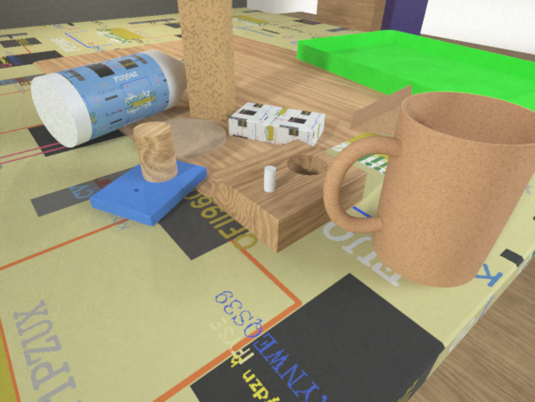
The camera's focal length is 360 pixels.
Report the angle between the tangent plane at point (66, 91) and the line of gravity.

46°

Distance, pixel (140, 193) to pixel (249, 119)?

14.4 centimetres

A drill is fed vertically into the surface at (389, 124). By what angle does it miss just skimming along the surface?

0°

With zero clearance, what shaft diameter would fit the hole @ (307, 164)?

3.2 centimetres

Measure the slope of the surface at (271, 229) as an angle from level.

90°

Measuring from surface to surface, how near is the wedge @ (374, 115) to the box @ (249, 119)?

3.1 centimetres

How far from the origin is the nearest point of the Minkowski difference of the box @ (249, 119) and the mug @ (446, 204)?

11.7 centimetres

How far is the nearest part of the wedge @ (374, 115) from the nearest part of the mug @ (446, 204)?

14.4 centimetres

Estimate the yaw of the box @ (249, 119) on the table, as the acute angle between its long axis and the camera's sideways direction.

21°

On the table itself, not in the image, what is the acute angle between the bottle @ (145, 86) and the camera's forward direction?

33°

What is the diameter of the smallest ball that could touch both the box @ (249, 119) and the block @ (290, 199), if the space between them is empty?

3.2 centimetres

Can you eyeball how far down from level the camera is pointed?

36°

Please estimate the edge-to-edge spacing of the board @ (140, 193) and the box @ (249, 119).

8.1 centimetres

